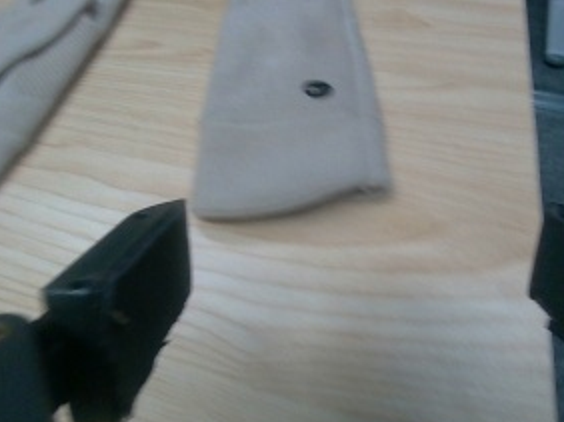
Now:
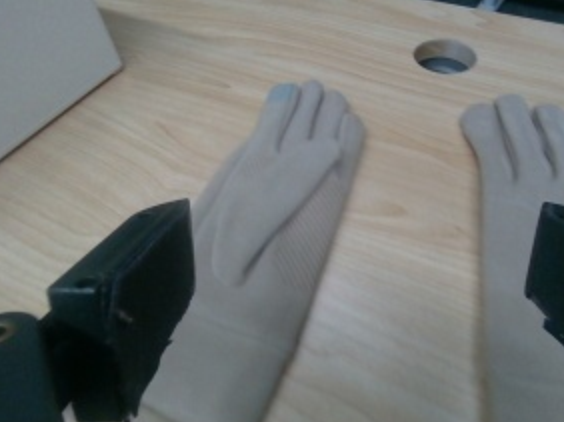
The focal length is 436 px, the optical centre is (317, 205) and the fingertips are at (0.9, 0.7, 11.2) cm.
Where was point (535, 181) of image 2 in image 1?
out of view
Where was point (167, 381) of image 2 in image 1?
out of view
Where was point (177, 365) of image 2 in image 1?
out of view
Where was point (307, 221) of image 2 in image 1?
[55, 52]
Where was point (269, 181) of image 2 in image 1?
[17, 24]
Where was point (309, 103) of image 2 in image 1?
out of view
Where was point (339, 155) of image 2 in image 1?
out of view
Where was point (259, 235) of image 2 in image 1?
out of view
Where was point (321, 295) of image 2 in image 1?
[65, 107]
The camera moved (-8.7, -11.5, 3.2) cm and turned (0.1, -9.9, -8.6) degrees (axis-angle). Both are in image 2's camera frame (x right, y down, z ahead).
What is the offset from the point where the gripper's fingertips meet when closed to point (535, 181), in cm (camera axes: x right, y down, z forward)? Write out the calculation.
Same point in image 1: out of view, so can't triangulate
Estimated depth ≈ 24.3 cm
Right of the camera = (x − centre x) × depth ÷ focal length = (535 − 317) × 24.3 ÷ 436 = 12.2 cm
Down from the camera = (y − centre y) × depth ÷ focal length = (181 − 205) × 24.3 ÷ 436 = -1.3 cm
From the fingertips = (right, down, depth) − fingertips = (12.2, -1.3, 24.3) − (0.9, 0.7, 11.2) = (11.3, -2.0, 13.1) cm
Would closing now pinch that exact spot? no
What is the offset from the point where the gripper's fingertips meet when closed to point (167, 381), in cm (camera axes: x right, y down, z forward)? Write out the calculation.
Same point in image 1: out of view, so can't triangulate
Estimated depth ≈ 19.1 cm
Right of the camera = (x − centre x) × depth ÷ focal length = (167 − 317) × 19.1 ÷ 436 = -6.6 cm
Down from the camera = (y − centre y) × depth ÷ focal length = (381 − 205) × 19.1 ÷ 436 = 7.7 cm
From the fingertips = (right, down, depth) − fingertips = (-6.6, 7.7, 19.1) − (0.9, 0.7, 11.2) = (-7.5, 7.0, 7.9) cm
Would closing now pinch that exact spot? no
